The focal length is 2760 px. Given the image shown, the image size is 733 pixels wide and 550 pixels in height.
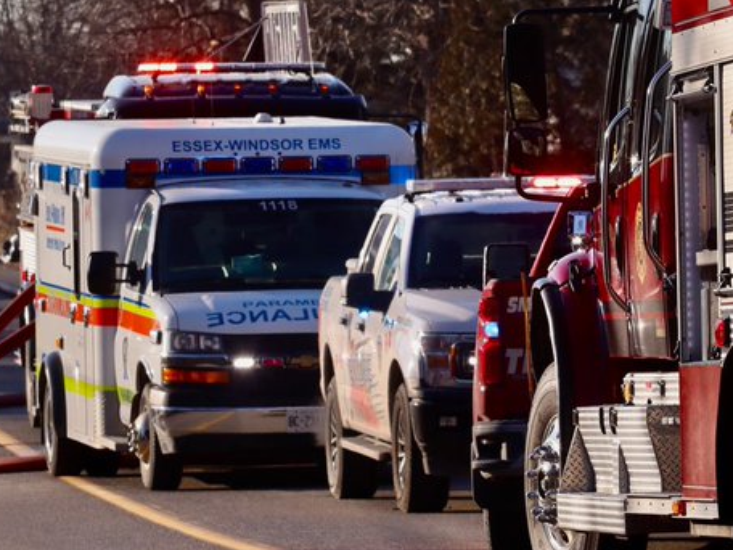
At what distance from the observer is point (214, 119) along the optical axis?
20589 mm

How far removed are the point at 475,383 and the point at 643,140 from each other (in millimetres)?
2584

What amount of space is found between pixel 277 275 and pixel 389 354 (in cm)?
287

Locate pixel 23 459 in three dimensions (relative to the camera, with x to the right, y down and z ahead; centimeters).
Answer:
(-252, 135, 2035)

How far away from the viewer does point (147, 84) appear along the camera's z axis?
2125 centimetres

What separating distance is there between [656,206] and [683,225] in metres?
0.60

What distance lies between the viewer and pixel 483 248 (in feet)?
54.6

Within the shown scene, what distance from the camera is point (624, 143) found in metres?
11.8

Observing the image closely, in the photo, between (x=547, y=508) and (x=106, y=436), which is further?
(x=106, y=436)

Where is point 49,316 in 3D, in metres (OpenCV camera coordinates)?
(-2.42, 0.31, 21.09)

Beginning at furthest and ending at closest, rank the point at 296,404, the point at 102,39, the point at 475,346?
the point at 102,39, the point at 296,404, the point at 475,346

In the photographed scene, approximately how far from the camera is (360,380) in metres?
16.6

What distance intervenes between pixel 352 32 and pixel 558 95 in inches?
331

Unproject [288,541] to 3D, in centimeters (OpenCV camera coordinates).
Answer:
(-42, 142, 1480)

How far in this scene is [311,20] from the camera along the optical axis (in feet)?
134

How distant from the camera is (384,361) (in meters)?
16.0

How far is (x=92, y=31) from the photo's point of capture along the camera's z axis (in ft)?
156

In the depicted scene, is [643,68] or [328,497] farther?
[328,497]

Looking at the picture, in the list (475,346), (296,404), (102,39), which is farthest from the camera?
(102,39)

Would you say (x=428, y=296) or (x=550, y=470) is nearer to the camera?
(x=550, y=470)

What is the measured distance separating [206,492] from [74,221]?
2905 millimetres

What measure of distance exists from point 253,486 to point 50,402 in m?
2.06

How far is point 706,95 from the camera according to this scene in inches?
410
